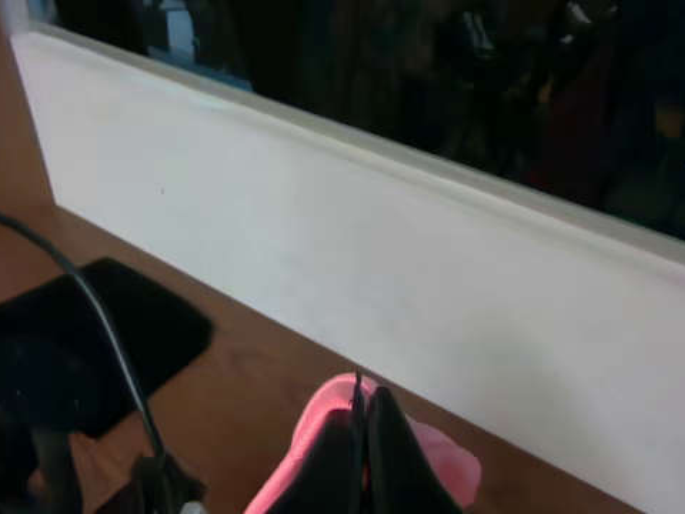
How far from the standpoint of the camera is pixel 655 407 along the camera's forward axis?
550mm

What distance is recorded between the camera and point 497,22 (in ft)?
1.627

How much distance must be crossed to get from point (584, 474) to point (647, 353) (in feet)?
0.802

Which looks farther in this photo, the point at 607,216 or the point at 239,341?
the point at 239,341

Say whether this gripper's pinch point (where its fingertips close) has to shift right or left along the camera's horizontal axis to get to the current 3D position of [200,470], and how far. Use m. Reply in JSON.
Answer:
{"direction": "left", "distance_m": 0.193}

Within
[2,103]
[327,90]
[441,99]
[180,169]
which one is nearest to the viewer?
[441,99]

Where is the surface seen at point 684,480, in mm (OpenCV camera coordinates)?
(446, 292, 576)

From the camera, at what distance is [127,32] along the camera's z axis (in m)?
0.779

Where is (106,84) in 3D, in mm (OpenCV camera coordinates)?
(-403, -294, 807)

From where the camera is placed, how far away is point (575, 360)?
1.902 feet

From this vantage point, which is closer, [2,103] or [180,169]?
[180,169]

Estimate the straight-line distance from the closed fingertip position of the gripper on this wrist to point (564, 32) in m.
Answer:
0.514

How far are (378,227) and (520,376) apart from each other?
0.288m

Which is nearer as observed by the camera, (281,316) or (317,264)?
(317,264)

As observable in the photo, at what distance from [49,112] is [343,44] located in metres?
0.667

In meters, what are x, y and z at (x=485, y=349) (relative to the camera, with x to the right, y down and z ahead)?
(0.204, 0.131, 0.647)

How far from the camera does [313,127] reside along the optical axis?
0.638 m

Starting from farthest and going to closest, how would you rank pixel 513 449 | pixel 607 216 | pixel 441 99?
1. pixel 513 449
2. pixel 441 99
3. pixel 607 216

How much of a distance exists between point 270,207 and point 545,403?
1.643 feet

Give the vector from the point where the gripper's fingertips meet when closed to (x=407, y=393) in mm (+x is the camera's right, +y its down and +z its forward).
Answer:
(103, 191, 668)

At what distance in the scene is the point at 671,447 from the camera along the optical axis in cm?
56.5

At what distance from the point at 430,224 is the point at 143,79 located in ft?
1.704

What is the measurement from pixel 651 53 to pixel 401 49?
0.270 m

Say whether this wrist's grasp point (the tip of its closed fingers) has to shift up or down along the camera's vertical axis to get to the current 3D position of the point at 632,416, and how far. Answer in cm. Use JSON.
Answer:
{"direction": "down", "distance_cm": 17.1}

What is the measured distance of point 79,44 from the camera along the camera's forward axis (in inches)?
31.67

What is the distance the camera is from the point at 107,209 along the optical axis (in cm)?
99.4

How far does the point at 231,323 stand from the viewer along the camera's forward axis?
84.9 centimetres
